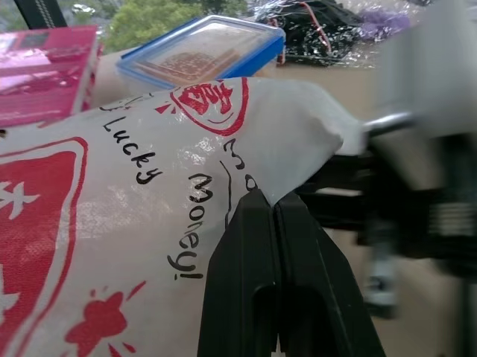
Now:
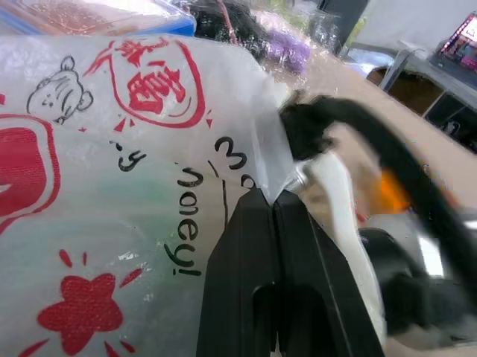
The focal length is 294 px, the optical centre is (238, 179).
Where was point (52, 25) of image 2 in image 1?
[177, 76]
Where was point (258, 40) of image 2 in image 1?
[347, 29]
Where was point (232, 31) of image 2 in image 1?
[319, 28]
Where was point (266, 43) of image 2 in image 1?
[357, 29]
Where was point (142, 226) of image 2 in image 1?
hidden
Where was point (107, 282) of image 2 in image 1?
moved
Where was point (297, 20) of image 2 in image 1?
out of view
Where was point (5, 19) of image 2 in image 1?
[149, 82]
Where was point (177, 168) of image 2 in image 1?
moved
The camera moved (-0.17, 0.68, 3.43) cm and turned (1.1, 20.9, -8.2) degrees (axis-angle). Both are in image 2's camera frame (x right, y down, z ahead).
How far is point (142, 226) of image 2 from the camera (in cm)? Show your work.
Same point in image 1: hidden, so can't triangulate
Depth ≈ 10.1 cm
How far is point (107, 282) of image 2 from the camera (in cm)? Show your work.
Same point in image 1: it moved, so can't triangulate
Depth ≈ 8.8 cm
